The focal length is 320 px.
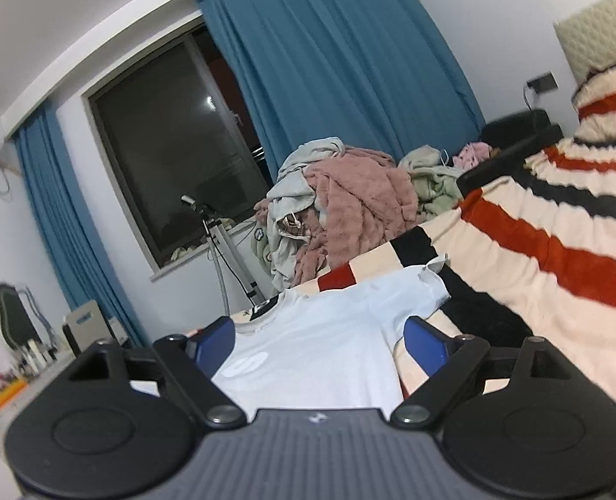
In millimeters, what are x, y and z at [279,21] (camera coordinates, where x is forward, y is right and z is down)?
(1653, -197, -1435)

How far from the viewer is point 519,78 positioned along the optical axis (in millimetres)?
1256

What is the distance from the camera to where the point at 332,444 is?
0.050 m

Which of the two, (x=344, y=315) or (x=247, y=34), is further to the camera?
(x=247, y=34)

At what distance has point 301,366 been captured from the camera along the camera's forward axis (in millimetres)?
498

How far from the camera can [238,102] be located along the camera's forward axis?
193.1 centimetres

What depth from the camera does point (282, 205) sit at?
146.3 centimetres

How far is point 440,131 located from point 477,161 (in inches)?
20.08

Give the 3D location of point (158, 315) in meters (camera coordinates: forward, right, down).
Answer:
(2.017, -1.027, 0.448)

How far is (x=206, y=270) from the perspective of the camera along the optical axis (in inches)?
77.69

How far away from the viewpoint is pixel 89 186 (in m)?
1.855

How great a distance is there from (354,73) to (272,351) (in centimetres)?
173.3

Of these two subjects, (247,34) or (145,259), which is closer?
(247,34)

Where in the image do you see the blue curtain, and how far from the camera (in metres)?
(339, 63), 1.729 metres

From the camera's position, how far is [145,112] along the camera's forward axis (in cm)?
189.1

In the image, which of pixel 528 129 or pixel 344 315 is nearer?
pixel 344 315

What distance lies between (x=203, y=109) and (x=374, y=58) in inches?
45.55

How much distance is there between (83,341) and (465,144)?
245.4 cm
